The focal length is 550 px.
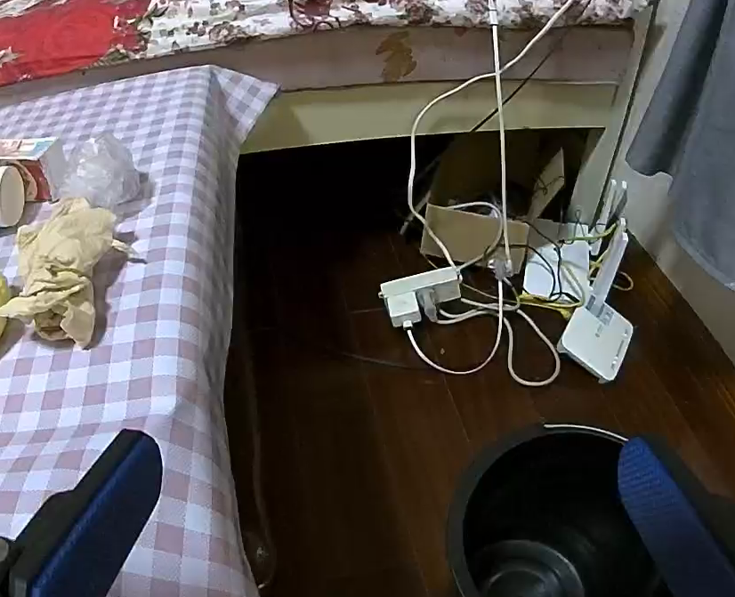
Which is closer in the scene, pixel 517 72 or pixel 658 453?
pixel 658 453

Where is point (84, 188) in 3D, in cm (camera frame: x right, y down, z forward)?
(-21.9, -8.3, 37.8)

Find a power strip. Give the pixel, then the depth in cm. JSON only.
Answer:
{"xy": [423, 289], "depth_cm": 90.1}

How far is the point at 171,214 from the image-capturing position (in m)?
0.406

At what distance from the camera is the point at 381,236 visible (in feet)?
3.545

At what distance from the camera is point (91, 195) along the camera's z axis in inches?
14.99

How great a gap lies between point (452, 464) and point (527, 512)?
0.535ft

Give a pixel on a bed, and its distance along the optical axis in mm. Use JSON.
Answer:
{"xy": [170, 20], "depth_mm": 636}

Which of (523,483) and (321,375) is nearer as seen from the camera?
(523,483)

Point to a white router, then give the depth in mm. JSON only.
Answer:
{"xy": [598, 336], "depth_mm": 848}

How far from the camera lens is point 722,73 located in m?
0.497

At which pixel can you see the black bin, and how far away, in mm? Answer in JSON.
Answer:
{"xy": [561, 545], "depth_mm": 596}

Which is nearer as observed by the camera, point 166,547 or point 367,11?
point 166,547

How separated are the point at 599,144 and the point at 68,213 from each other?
934 millimetres

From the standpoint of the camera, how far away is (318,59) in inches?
28.09

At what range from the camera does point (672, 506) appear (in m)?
0.082

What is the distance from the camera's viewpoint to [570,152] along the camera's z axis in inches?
40.43

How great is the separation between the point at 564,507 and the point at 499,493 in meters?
0.105

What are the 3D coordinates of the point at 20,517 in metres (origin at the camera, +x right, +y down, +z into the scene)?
(-0.160, 0.102, 0.201)

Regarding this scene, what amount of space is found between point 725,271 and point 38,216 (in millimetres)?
718

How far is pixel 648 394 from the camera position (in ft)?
2.663
